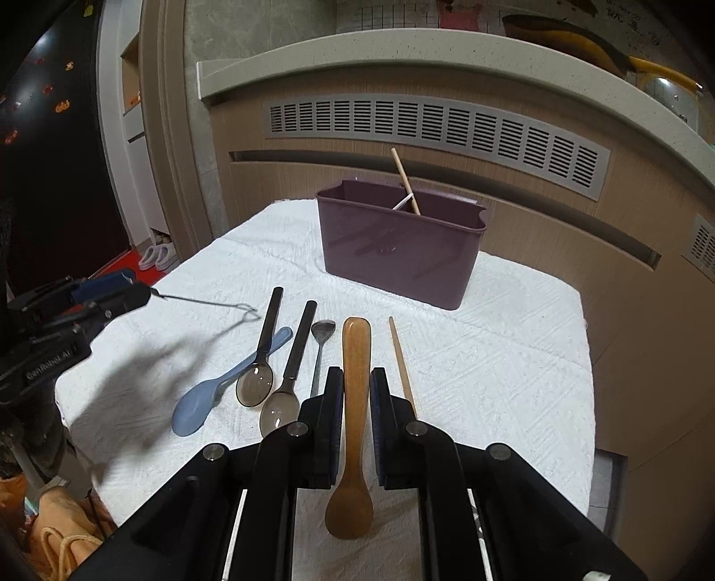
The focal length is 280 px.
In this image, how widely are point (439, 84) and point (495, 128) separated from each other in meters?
0.099

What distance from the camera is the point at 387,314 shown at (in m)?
0.298

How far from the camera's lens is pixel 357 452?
4.43 inches

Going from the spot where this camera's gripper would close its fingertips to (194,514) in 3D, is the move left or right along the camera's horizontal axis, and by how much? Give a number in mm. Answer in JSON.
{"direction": "left", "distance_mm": 39}

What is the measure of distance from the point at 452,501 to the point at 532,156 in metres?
0.395

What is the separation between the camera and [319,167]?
46.3 cm

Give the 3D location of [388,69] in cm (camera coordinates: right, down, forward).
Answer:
(4.7, -34.1, 29.3)

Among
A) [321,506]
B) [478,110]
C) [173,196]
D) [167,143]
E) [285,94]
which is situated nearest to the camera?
[321,506]

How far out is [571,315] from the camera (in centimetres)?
28.8

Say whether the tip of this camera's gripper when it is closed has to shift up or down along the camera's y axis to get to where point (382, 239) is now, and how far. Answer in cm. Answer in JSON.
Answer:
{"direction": "up", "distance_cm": 10.3}

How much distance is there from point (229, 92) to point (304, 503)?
2.349 feet

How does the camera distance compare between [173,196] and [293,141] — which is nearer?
[293,141]

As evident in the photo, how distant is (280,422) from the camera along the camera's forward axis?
0.204 m

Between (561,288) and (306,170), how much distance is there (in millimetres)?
487

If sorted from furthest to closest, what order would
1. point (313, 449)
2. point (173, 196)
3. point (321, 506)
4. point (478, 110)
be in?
point (173, 196), point (478, 110), point (321, 506), point (313, 449)

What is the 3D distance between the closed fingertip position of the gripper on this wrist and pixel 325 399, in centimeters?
3.4

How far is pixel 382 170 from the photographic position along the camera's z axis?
0.416m

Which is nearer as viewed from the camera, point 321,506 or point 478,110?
point 321,506

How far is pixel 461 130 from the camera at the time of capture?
30.6 centimetres

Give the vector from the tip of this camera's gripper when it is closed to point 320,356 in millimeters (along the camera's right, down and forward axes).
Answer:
(-35, 15, 127)

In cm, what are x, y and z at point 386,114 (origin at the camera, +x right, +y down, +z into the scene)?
(4.6, -28.3, 34.2)

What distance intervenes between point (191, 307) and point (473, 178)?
42.6cm

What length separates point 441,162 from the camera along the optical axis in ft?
1.152

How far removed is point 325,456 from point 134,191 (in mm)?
2040

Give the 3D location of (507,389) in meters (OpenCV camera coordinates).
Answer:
(0.142, 0.081, 0.222)

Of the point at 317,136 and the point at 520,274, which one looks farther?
the point at 317,136

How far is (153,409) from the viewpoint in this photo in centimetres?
19.9
